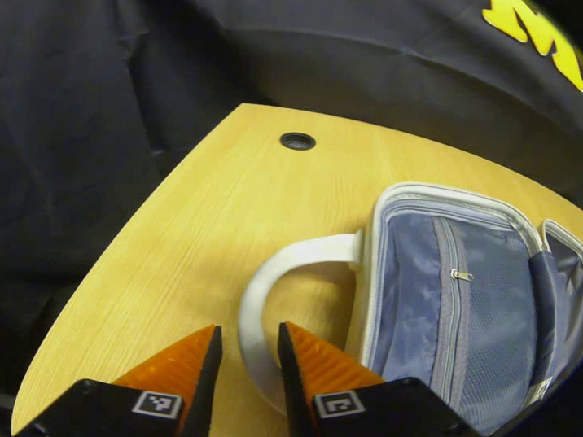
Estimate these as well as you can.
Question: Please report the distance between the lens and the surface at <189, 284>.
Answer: ~6.4in

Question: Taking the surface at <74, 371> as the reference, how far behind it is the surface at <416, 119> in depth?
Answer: ~12.1in

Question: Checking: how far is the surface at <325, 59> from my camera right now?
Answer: ~13.5in

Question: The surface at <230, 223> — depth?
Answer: ~8.3in

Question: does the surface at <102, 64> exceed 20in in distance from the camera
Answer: no

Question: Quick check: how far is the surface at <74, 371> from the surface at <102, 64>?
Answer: ~18.4in

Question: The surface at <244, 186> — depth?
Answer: ~9.9in

